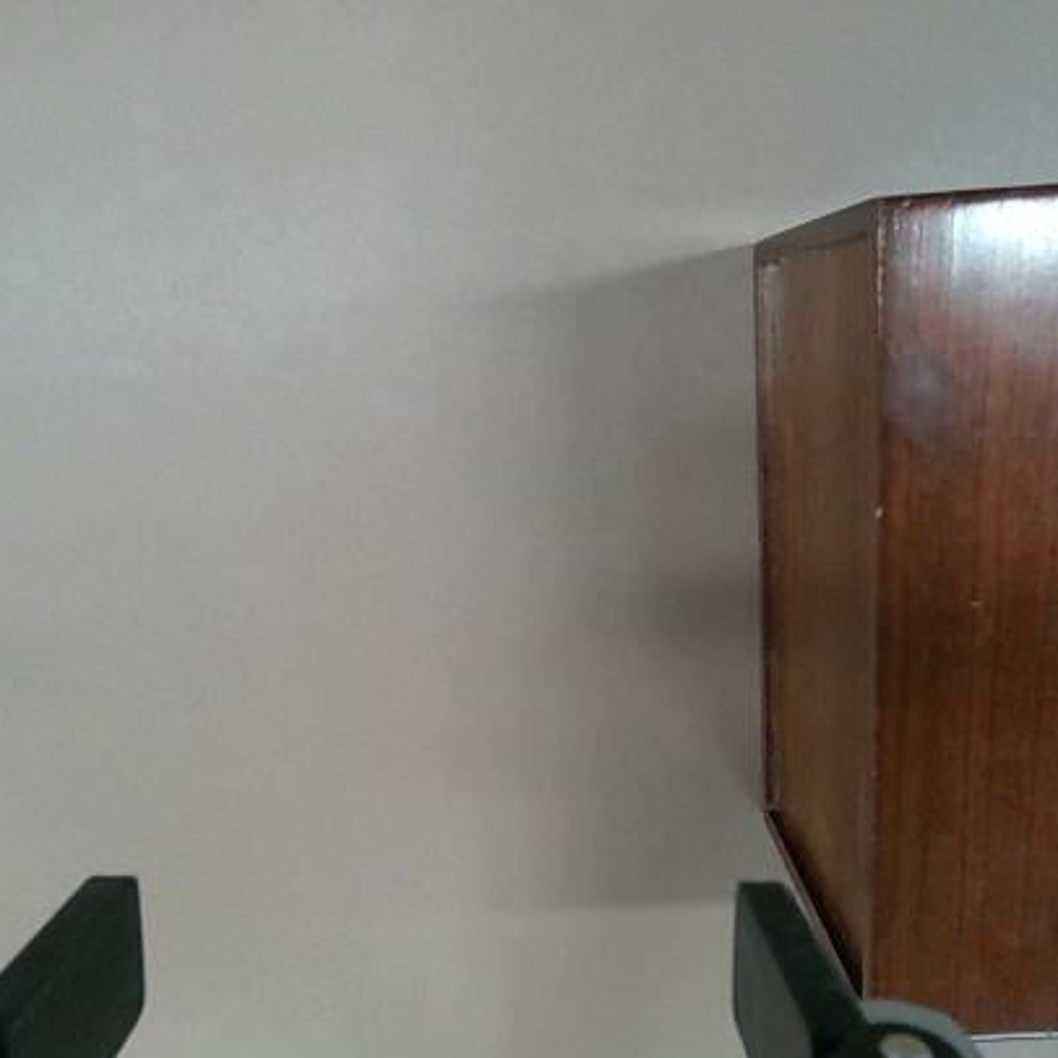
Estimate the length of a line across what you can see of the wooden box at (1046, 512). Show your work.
Real size ≈ 33.8 cm
Edges: (1040, 188), (1057, 1027)
Apparent size = √((1057 - 1040)² + (1027 - 188)²) = 839 px
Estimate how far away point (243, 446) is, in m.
0.596
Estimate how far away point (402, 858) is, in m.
0.649
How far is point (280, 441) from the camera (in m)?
0.595
